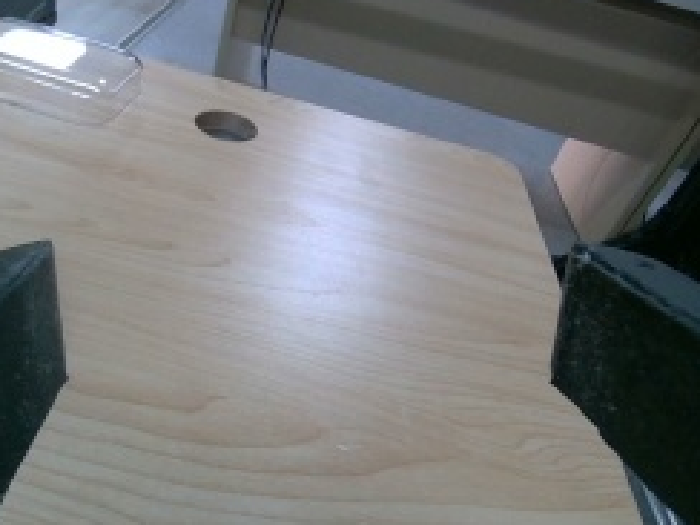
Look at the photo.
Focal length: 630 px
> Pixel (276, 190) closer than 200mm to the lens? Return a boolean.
false
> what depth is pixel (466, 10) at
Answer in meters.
1.198m
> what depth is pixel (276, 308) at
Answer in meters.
0.329m
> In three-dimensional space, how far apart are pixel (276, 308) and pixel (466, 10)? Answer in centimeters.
103.4cm
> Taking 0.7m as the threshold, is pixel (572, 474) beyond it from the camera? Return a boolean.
false
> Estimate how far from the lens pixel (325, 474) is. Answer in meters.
0.255m
